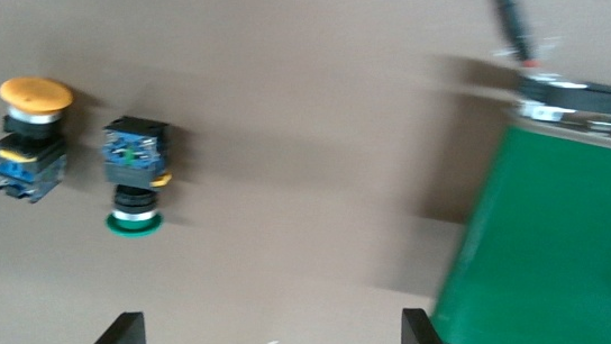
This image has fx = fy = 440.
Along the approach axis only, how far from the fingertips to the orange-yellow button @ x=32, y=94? 11.2 cm
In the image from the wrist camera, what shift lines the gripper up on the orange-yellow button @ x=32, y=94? 15.9 cm left; 9.0 cm up
